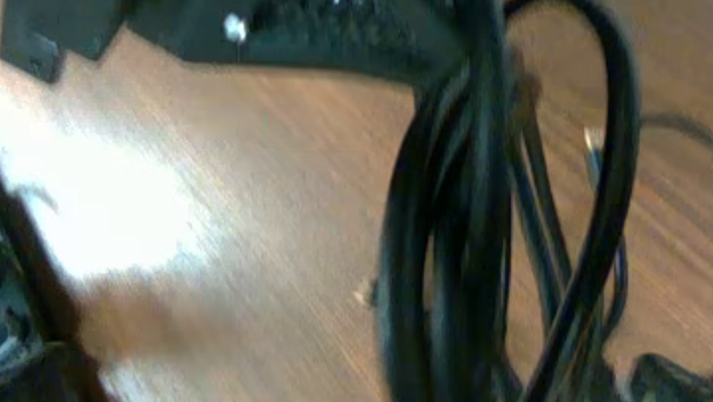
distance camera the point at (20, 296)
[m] 0.462 meters
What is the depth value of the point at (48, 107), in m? 0.576 meters
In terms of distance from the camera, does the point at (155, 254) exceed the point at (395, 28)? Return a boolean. True
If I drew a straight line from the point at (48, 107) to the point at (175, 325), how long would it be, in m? 0.268 meters
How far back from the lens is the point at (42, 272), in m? 0.501 meters
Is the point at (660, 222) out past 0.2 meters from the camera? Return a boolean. True
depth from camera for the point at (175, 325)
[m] 0.439 meters
